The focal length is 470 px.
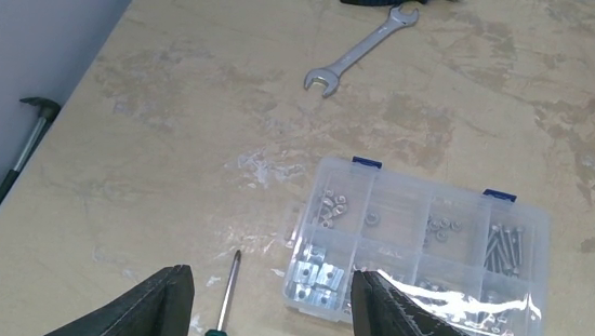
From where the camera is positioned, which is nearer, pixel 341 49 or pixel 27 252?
pixel 27 252

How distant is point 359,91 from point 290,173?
12.4 centimetres

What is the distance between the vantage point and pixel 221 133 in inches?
18.68

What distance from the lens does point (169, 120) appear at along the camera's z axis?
482 millimetres

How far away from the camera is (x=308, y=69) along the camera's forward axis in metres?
0.516

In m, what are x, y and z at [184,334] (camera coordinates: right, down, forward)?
(-0.034, 0.050, 0.136)

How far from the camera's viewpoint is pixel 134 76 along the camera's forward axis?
20.06 inches

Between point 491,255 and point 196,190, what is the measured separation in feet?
0.884

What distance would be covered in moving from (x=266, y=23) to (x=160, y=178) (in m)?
0.226

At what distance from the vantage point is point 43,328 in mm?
377

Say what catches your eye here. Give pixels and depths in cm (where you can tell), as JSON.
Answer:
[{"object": "clear parts box", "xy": [420, 253]}, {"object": "wrench", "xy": [360, 48], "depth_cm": 52.8}]

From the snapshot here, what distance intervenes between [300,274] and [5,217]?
0.920ft

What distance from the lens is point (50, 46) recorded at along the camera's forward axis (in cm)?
49.9

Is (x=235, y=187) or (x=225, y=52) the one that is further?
(x=225, y=52)

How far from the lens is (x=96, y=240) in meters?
0.416

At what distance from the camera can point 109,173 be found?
0.450m

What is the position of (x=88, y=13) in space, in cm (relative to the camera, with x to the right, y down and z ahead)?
(-24.0, -17.7, 54.4)

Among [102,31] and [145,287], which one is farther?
[102,31]
